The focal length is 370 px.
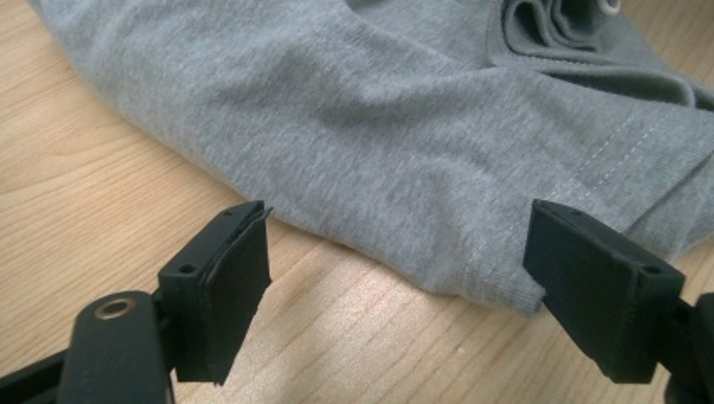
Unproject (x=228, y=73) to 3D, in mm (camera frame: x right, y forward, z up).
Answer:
(-42, 119, 42)

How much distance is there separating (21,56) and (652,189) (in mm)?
280

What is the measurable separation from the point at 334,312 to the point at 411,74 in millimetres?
85

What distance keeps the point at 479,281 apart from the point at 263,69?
9.1 cm

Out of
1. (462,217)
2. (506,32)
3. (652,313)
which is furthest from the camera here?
(506,32)

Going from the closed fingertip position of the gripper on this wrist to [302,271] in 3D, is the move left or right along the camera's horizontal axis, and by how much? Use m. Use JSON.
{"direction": "left", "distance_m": 0.029}

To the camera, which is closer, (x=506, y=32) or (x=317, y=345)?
(x=317, y=345)

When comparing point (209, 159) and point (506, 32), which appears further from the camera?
point (506, 32)

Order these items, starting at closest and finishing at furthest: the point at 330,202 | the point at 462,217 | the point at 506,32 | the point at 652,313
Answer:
the point at 652,313 < the point at 462,217 < the point at 330,202 < the point at 506,32

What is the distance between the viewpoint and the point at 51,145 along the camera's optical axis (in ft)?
0.524

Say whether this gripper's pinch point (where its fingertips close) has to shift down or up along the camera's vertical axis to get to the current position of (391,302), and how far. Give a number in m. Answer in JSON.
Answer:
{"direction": "down", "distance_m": 0.025}

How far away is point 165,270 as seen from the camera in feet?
0.212

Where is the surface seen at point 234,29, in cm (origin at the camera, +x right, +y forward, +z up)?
(-4.2, 12.5, 5.9)

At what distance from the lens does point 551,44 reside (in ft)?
0.481

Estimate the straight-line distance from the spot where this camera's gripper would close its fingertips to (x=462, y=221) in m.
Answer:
0.026

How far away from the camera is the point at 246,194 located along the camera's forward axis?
0.123 meters

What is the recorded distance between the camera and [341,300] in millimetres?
119

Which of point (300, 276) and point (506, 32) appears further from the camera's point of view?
point (506, 32)

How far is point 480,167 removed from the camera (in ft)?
0.346

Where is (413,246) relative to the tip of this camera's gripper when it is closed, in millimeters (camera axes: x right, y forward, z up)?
(8, 4, -7)

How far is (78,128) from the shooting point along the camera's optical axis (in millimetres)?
163

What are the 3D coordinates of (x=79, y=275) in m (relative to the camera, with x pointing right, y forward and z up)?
(-0.099, 0.129, -0.026)

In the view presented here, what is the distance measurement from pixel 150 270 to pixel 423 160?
0.338 feet

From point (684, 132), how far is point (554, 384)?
0.076m

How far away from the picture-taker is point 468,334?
0.112 m

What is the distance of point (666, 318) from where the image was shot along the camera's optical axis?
6.3 cm
